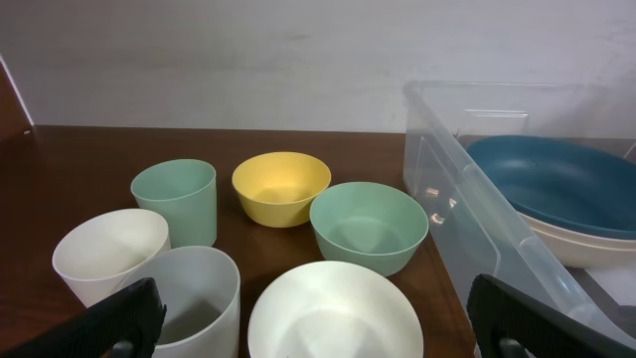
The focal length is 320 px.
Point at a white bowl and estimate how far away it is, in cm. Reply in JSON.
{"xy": [332, 312], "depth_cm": 27.4}
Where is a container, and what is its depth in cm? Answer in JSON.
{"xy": [460, 112], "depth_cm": 44.7}
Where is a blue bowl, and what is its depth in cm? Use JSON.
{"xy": [563, 182], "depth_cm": 41.8}
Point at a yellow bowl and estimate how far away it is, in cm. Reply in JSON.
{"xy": [281, 178], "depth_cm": 44.6}
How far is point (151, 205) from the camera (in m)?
0.292
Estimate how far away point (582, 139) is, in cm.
45.7
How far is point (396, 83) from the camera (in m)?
0.577
